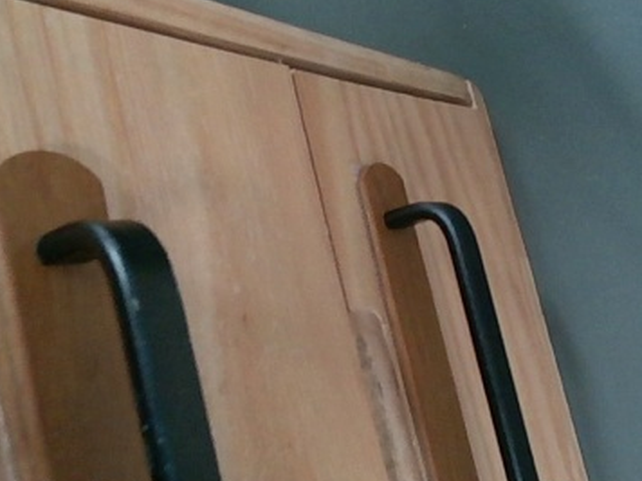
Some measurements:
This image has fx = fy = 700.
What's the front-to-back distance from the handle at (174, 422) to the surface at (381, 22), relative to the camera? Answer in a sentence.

Along the optical axis, the surface at (381, 22) is offset behind the handle at (174, 422) by 29.4 centimetres.

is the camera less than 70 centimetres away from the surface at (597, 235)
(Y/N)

Y.

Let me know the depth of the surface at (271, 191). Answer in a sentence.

The camera depth at the surface at (271, 191) is 23.5 centimetres.

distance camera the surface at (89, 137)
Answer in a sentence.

In this image, the depth of the surface at (89, 137) is roughly 18.6 centimetres.

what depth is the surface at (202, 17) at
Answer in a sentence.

Relative to the camera, the surface at (202, 17) sits at a depth of 23.6 centimetres.

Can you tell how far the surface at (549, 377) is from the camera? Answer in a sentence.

By my estimate, the surface at (549, 377) is 35.7 centimetres from the camera.

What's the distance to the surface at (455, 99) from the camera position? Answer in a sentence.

The distance from the camera to the surface at (455, 99) is 37.6 centimetres.

